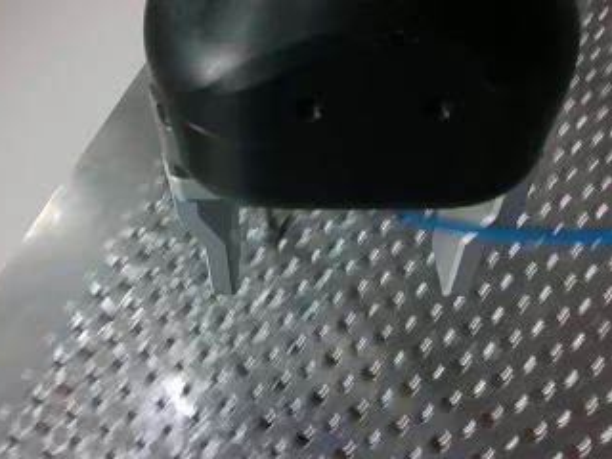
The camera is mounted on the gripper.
Question: Is it the spot at (81, 104) or the spot at (609, 381) that's closer to the camera?
Answer: the spot at (609, 381)

Question: is the spot at (335, 264) more distant from the lens than the spot at (127, 115)
Yes or no?
Answer: no

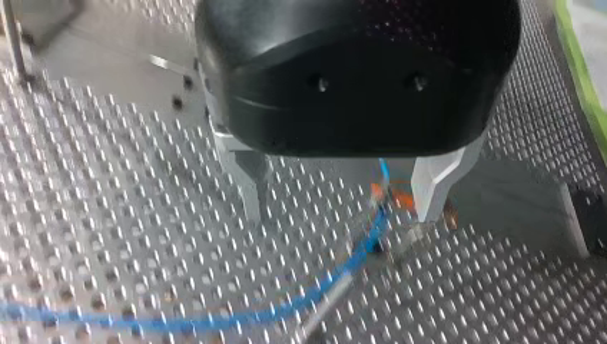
Question: Is it the spot at (175, 103) or the spot at (30, 307) that's closer to the camera?
Answer: the spot at (30, 307)

Question: is the spot at (112, 204) more distant from the lens than the spot at (93, 320)
Yes or no?
Answer: yes

